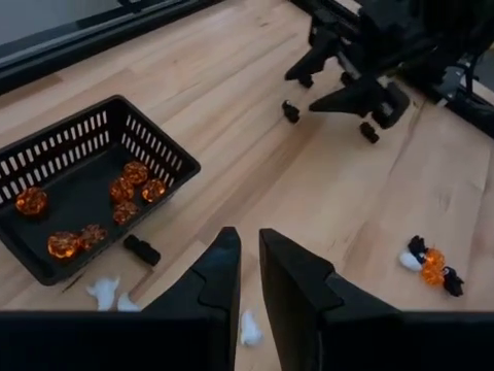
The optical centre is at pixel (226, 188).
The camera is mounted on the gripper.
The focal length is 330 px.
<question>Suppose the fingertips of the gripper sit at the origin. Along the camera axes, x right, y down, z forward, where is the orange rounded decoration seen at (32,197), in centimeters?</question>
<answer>[-17.5, -1.2, 17.4]</answer>
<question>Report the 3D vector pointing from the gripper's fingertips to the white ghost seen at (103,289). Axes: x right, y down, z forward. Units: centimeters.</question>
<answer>[-10.7, 6.0, 15.3]</answer>
